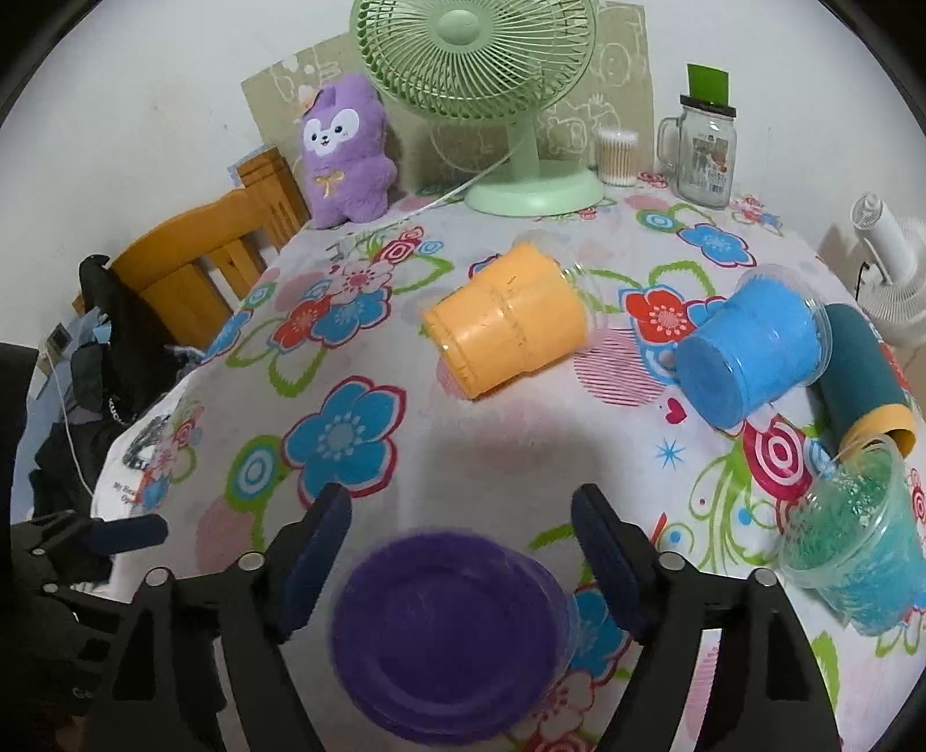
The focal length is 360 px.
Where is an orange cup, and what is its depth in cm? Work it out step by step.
Position in the image: (510, 330)
Opposite edges: (445, 364), (571, 282)
Apparent size = √((571 - 445)² + (364 - 282)²) = 150 px
Actual size ≈ 7.4 cm
Depth = focal length × actual size / apparent size = 360 × 7.4 / 150 = 17.8 cm
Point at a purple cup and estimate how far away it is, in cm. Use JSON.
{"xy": [452, 637], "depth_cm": 6.4}
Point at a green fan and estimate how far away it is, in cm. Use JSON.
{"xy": [521, 116], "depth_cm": 25.7}
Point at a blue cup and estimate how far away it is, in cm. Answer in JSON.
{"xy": [753, 353], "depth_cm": 12.4}
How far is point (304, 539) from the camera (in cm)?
8.1
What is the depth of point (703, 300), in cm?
22.1
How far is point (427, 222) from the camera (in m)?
0.379
